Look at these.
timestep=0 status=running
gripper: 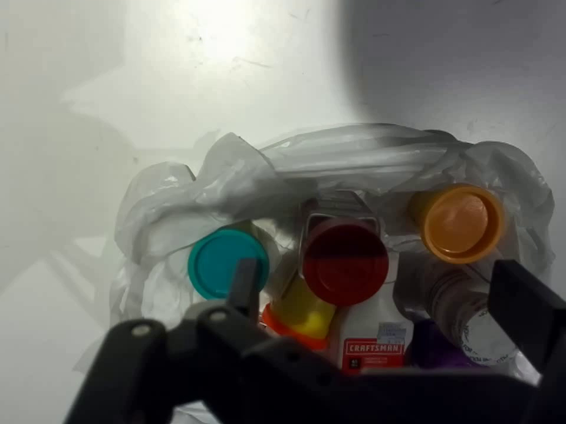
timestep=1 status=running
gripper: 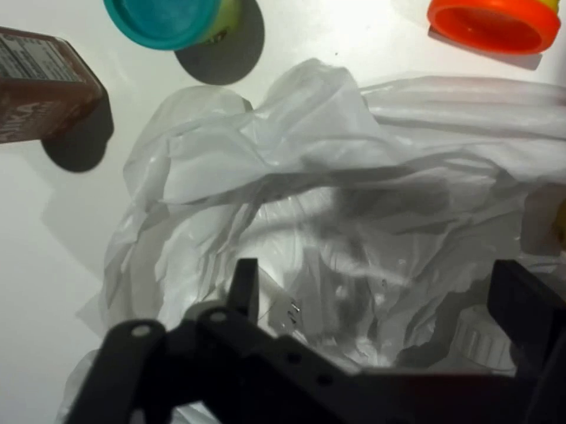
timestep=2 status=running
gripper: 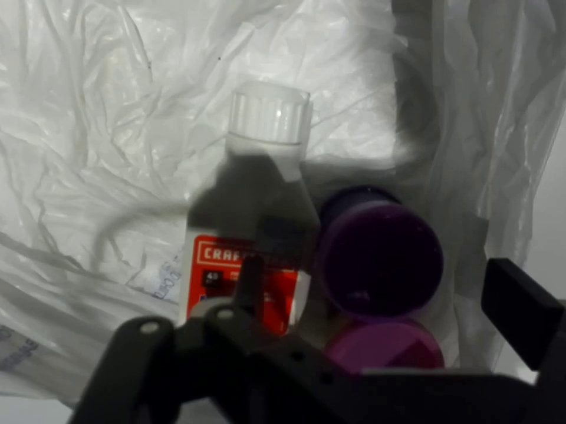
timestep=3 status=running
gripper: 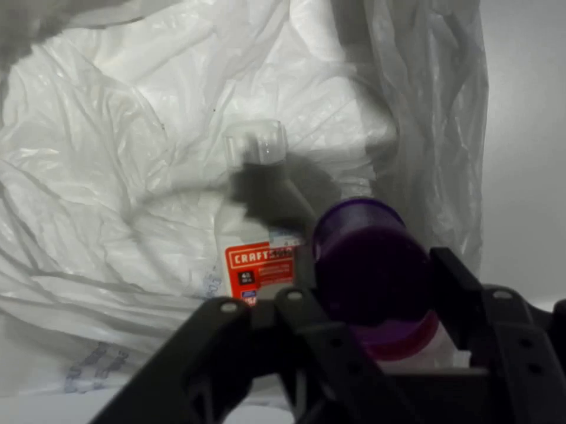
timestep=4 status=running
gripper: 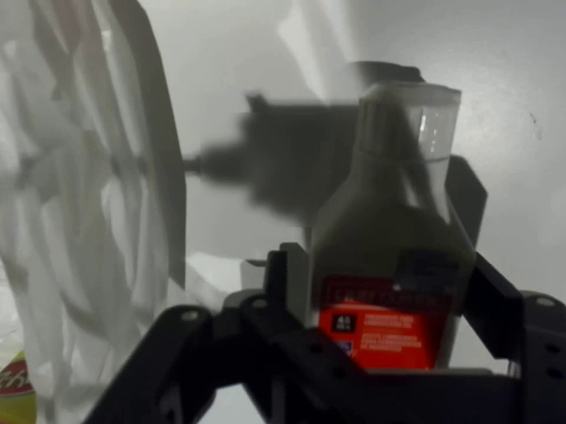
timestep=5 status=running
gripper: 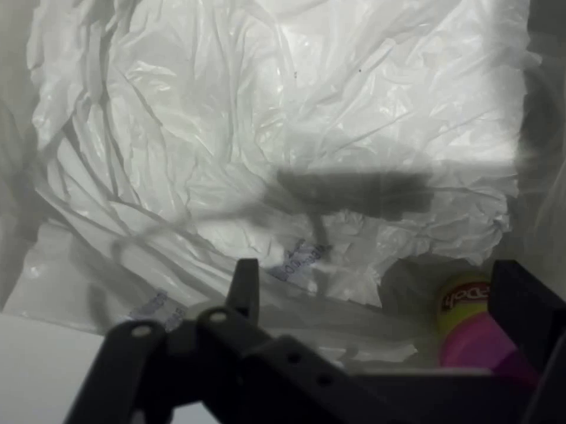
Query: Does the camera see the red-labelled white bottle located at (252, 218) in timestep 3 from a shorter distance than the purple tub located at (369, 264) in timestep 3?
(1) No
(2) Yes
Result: (1)
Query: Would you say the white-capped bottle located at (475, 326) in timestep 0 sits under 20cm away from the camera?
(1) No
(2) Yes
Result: (1)
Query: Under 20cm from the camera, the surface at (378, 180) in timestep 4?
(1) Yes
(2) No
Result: (1)
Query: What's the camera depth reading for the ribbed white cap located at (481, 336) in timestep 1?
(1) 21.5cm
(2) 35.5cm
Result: (1)
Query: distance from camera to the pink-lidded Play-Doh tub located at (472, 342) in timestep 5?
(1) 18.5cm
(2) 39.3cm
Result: (1)
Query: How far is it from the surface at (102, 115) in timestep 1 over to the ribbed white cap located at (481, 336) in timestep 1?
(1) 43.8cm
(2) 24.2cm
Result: (2)
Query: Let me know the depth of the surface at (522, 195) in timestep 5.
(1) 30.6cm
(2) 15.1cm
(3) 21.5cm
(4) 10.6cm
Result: (3)
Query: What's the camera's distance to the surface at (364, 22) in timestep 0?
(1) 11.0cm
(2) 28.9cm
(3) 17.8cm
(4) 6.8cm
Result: (2)
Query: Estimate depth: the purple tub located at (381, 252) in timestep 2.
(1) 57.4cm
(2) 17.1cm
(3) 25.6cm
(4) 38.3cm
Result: (2)
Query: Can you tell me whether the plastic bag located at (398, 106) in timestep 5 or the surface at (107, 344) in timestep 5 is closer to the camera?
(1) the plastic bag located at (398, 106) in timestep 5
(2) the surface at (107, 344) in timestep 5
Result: (2)
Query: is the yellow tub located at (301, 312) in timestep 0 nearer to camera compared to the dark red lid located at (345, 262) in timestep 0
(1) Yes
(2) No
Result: (2)
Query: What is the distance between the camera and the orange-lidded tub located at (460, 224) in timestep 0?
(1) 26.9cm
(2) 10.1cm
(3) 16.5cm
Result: (1)
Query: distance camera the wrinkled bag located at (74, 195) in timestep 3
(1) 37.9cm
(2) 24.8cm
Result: (2)
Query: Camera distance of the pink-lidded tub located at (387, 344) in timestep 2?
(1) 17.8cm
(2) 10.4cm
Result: (1)
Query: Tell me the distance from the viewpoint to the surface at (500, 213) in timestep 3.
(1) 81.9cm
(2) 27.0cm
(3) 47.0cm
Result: (2)
